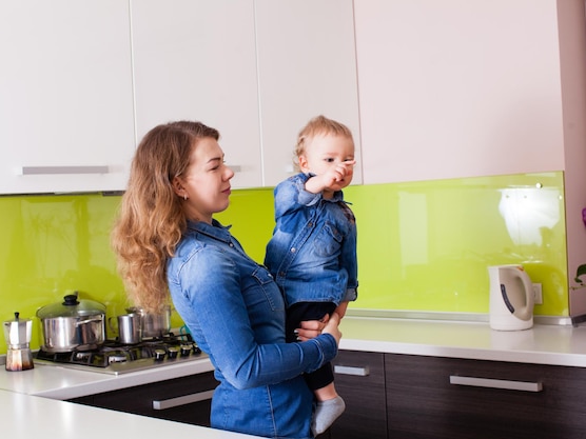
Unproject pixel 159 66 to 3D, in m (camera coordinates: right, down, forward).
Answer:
(-0.44, -0.50, 2.84)

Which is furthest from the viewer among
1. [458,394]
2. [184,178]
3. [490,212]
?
[490,212]

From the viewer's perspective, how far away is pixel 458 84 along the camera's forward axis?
128 inches

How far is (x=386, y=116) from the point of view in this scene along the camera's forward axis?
349 centimetres

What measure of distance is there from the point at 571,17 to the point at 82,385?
2.09m

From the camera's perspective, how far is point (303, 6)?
335 centimetres

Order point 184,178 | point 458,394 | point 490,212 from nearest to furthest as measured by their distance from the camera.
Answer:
point 184,178, point 458,394, point 490,212

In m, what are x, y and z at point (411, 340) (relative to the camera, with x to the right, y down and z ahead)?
(0.38, 0.39, 2.82)

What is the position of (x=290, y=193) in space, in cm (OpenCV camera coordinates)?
(-1, -6, 206)

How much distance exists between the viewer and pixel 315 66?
3376 millimetres

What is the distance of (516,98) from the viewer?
310 centimetres

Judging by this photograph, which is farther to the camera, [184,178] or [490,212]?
[490,212]

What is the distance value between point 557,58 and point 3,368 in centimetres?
212

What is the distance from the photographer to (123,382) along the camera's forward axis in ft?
8.09

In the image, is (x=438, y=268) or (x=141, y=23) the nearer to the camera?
(x=141, y=23)

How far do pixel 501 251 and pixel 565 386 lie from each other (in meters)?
0.81

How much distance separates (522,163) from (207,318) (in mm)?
1797

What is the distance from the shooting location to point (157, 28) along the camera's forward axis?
112 inches

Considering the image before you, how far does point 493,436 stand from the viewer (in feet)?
8.48

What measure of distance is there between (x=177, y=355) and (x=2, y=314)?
61 centimetres

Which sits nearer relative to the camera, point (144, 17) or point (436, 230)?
point (144, 17)

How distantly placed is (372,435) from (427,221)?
90 cm

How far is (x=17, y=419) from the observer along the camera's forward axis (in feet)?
6.30
